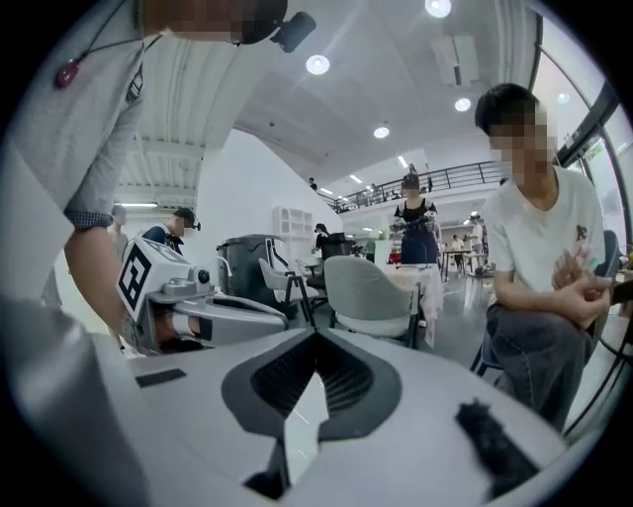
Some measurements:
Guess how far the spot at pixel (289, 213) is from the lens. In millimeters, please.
approximately 3156 mm

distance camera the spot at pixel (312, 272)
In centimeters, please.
approximately 225.0 cm

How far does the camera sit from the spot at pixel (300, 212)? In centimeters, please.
approximately 340.0 cm

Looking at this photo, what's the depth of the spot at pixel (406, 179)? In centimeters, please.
approximately 127.0 cm

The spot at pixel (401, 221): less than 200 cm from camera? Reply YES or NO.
YES

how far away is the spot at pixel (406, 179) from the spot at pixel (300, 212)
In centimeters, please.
approximately 251.0 cm

